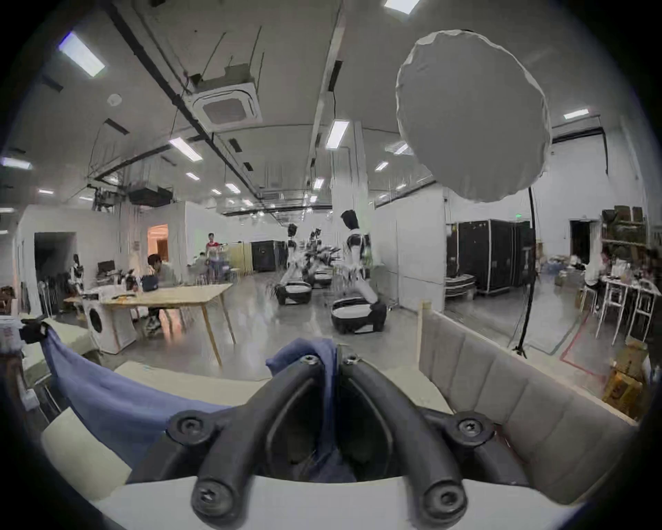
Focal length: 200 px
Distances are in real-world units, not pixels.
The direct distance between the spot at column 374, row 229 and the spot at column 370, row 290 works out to 165 centimetres.
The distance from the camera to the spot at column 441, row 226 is 216 centimetres.
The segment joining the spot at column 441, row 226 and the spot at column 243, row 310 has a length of 361 centimetres.
